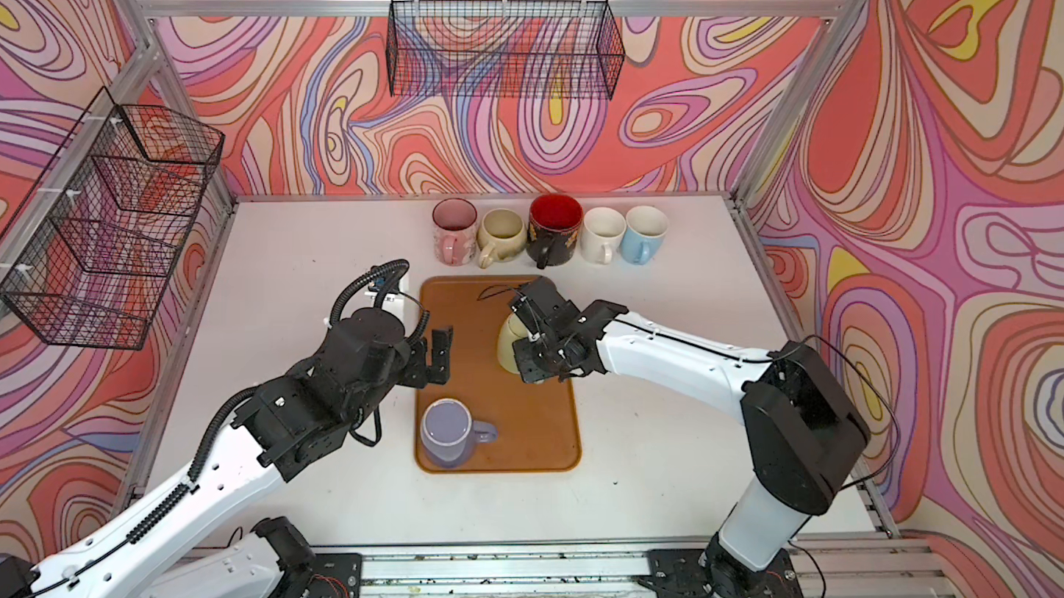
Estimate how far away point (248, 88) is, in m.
1.052
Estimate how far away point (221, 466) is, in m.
0.463
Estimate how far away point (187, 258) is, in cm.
110.9
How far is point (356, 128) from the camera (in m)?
1.133
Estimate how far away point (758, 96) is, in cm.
108.3
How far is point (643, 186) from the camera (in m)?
1.260
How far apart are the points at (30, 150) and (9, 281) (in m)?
0.191
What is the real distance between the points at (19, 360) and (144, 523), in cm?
41.5
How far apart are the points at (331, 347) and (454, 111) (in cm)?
70.5
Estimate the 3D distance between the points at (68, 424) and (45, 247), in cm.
27.3
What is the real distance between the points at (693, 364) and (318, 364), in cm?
37.3
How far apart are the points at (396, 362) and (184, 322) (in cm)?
66.2
